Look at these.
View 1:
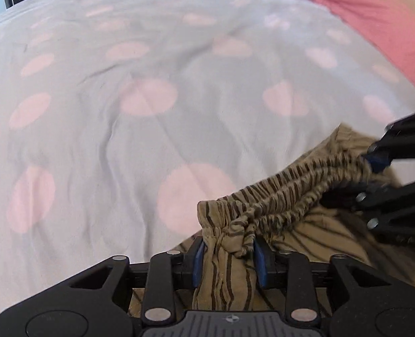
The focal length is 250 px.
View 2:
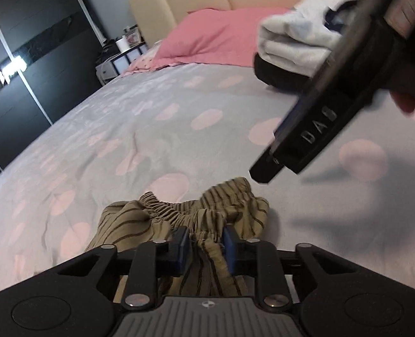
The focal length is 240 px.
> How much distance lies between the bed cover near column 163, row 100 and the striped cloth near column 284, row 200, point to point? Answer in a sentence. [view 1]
A straight line from the bed cover near column 163, row 100 to the striped cloth near column 284, row 200 would be 192 mm long.
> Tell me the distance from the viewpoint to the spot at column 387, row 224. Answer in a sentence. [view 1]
The spot at column 387, row 224 lies at roughly 113 mm from the camera.
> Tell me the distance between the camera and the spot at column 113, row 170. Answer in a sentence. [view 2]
The camera is separated from the spot at column 113, row 170 by 439 mm.
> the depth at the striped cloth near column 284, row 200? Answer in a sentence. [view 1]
Seen from the camera, the striped cloth near column 284, row 200 lies at a depth of 150 mm.
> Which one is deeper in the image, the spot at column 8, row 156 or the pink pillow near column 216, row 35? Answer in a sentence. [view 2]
When the pink pillow near column 216, row 35 and the spot at column 8, row 156 are compared by camera distance, the farther is the spot at column 8, row 156.
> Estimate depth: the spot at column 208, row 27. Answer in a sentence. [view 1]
The depth of the spot at column 208, row 27 is 410 mm.
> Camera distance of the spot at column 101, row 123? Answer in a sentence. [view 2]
By my estimate, the spot at column 101, row 123 is 731 mm from the camera.
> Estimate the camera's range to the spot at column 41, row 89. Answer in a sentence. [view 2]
The spot at column 41, row 89 is at a depth of 1807 mm.
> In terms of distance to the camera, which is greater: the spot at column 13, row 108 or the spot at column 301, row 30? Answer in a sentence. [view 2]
Comparing how far the spot at column 13, row 108 and the spot at column 301, row 30 are from the camera, the farther is the spot at column 13, row 108.
